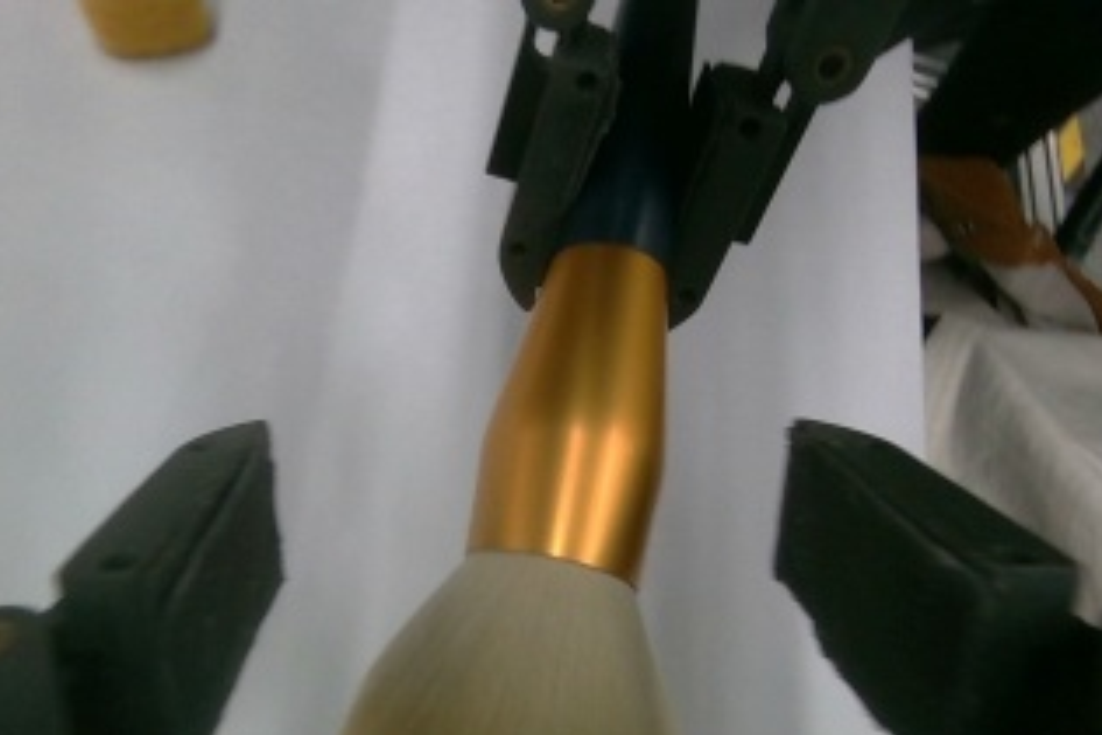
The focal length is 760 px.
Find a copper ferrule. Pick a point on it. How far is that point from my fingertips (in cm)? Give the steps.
Where the fingertips would meet: pixel (520, 471), depth: about 11.4 cm
Copper ferrule: pixel (575, 432), depth: about 9.5 cm
Forward = object depth - fingertip depth = 9.5 - 11.4 = -1.9 cm
Right of the fingertips: about 0.5 cm
Down from the fingertips: about -0.6 cm
Straight-line distance = sqrt(forward^2 + right^2 + down^2) = sqrt((-1.9)^2 + 0.5^2 + (-0.6)^2) = 2.1 cm
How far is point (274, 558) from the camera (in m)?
0.094
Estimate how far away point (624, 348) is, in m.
0.101
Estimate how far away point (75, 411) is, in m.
0.169
